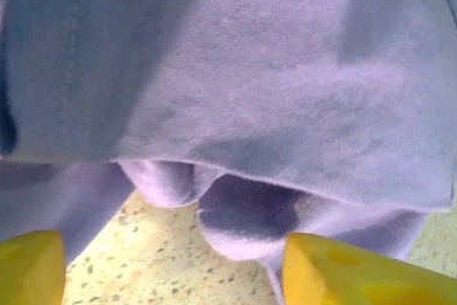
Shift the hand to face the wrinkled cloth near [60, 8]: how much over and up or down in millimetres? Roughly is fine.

left by 21mm, up by 47mm

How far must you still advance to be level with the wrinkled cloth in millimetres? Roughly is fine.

16mm

